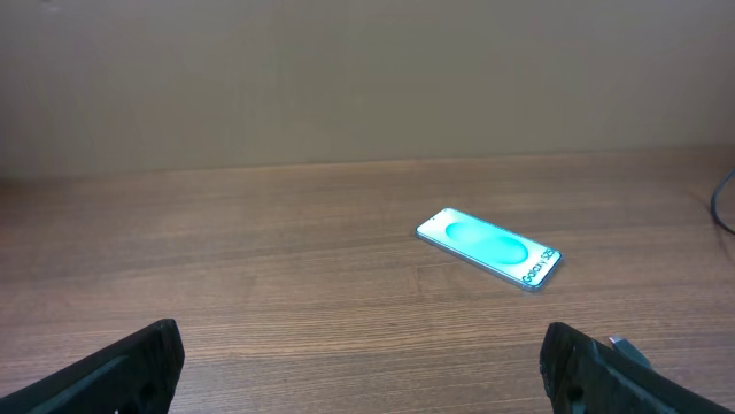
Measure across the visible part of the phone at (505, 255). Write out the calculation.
Real size ≈ 14.4 cm
Opposite edges: (425, 223), (550, 273)
Apparent size = √((550 - 425)² + (273 - 223)²) = 135 px
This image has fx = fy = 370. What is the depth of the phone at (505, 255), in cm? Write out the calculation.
Distance = focal length · real size / apparent size = 370 · 14.4 / 135 = 39.5 cm
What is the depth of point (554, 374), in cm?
9.1
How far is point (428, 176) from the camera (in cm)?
56.9
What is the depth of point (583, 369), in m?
0.08
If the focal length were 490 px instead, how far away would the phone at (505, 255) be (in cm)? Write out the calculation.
Distance = focal length · real size / apparent size = 490 · 14.4 / 135 = 52.3 cm
